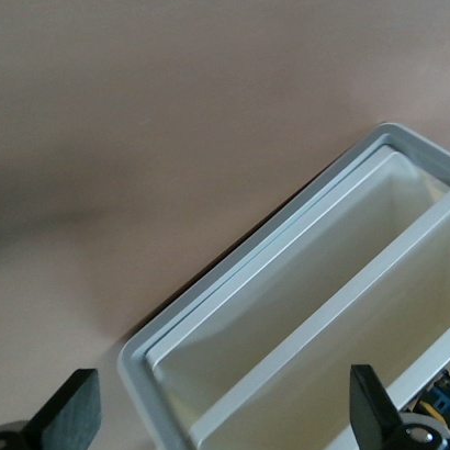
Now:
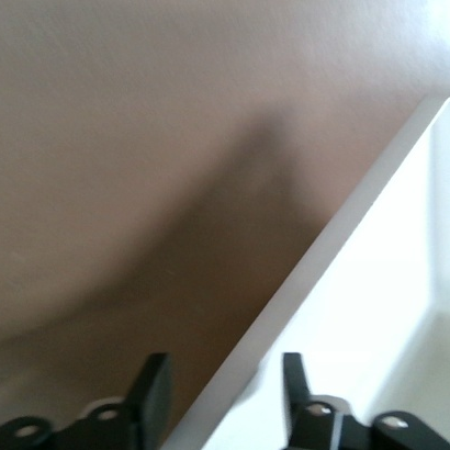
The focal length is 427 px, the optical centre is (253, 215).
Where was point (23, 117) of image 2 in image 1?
out of view
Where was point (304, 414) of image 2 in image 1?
on the gripper
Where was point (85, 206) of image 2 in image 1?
[34, 23]
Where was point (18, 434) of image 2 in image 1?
on the gripper
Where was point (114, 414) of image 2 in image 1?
on the gripper
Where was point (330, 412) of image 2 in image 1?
on the gripper
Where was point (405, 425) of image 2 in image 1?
on the gripper
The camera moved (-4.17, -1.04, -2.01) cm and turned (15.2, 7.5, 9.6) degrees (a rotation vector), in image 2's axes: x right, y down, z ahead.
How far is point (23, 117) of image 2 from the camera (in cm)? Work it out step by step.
Match in image 1: out of view, so can't triangulate
Estimated depth: about 15.3 cm
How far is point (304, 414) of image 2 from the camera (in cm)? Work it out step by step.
Match in image 1: it moves with the camera, so can't triangulate
Estimated depth: about 11.4 cm
